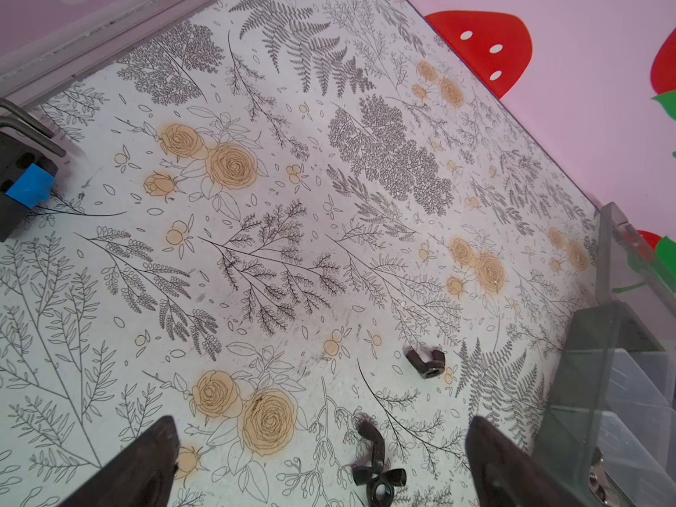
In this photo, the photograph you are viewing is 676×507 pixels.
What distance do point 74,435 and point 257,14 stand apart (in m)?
0.35

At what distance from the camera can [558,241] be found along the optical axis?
0.40m

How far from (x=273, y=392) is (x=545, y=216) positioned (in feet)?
1.32

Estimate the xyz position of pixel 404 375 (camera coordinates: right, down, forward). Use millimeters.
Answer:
(57, 98, 252)

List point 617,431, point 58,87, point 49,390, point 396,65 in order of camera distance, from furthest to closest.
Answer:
point 396,65, point 617,431, point 58,87, point 49,390

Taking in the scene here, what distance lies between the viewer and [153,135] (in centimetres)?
22.0

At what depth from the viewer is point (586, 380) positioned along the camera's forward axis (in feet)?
0.95

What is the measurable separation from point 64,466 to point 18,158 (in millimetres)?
162

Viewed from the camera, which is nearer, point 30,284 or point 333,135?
point 30,284

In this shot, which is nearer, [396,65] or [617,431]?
[617,431]

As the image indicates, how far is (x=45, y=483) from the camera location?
0.14 m

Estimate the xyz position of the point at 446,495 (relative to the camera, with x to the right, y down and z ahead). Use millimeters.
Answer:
(88, 184, 238)

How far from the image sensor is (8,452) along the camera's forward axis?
0.469 feet

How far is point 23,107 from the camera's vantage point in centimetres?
19.5

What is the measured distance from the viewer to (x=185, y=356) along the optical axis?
0.19 meters

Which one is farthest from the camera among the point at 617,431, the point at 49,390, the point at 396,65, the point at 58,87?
the point at 396,65

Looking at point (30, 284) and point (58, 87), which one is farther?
point (58, 87)

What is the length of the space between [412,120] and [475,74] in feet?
0.64

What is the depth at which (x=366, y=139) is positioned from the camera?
0.31 metres

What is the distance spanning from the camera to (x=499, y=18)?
40.8 cm

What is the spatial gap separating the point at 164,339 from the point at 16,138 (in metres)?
0.15

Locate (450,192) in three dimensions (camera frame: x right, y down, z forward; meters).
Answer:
(0.125, -0.063, 0.340)

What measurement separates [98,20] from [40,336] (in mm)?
272
